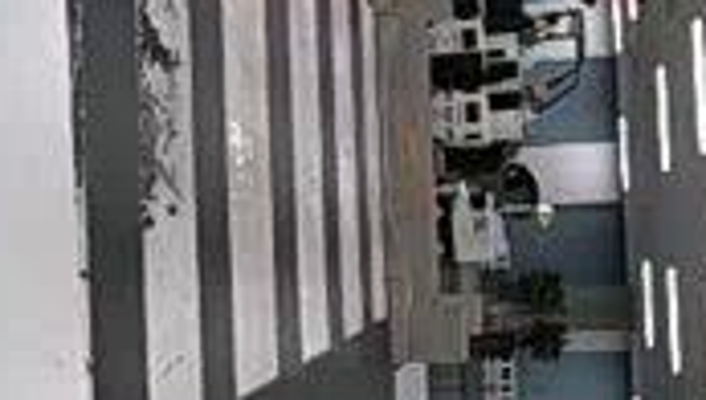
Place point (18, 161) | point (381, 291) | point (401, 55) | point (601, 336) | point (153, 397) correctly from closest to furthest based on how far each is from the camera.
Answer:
point (18, 161)
point (153, 397)
point (381, 291)
point (401, 55)
point (601, 336)

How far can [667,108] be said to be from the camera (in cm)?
999.7

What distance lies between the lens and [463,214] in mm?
9060

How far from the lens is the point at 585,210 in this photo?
1319.0 cm

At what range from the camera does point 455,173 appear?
9740 millimetres

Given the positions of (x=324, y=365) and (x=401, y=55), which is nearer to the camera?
(x=324, y=365)

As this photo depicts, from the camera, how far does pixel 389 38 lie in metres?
7.05

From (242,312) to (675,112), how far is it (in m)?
7.35

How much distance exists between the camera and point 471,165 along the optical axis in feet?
33.03

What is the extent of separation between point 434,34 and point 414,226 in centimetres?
267.9

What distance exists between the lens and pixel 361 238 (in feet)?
18.43

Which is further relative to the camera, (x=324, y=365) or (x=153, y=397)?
(x=324, y=365)

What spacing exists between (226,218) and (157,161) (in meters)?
0.61

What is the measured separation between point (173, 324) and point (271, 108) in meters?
1.40

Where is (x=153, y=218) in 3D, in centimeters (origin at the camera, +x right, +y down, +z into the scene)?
(-58.1, 5.4, 253.0)

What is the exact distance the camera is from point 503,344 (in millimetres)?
13415

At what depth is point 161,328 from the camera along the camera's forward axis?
2556 mm

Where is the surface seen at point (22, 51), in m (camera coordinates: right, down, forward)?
(-0.209, -0.094, 0.549)

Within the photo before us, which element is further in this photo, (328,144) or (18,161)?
(328,144)

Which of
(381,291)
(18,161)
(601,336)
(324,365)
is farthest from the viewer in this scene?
(601,336)

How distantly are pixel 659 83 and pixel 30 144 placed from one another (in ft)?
34.66

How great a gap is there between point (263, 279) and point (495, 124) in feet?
21.21

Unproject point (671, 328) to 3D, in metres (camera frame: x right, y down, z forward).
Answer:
(3.555, 1.456, 10.159)
